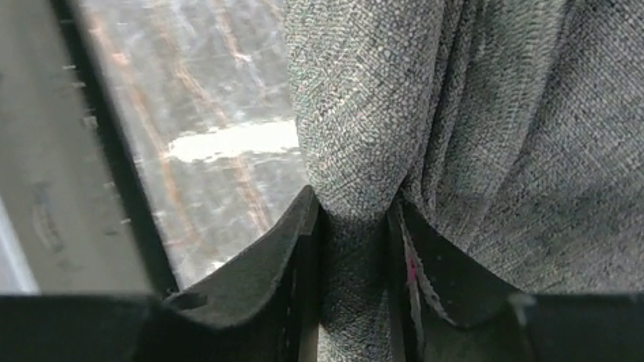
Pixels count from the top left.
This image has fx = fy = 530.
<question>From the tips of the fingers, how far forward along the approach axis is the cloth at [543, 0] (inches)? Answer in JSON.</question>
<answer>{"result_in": 0.7}</answer>
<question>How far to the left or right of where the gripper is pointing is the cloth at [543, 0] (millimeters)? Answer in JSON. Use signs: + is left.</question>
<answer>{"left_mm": -43}</answer>
